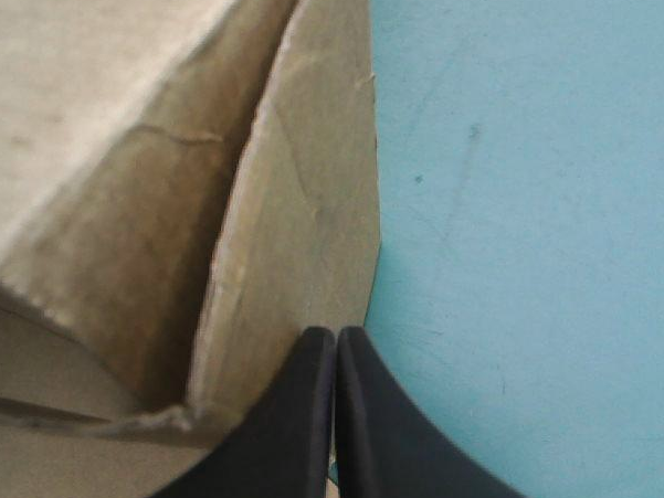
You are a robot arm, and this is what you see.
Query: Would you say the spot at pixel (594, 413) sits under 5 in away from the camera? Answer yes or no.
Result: no
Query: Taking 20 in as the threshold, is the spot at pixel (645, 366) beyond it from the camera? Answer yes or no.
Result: no
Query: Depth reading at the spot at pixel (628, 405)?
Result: 9.1 in
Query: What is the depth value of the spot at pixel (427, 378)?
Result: 9.7 in
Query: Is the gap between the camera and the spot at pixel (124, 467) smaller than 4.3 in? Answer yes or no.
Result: no
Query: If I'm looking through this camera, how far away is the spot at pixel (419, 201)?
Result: 10.6 in
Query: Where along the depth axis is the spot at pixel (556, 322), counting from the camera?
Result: 9.6 in
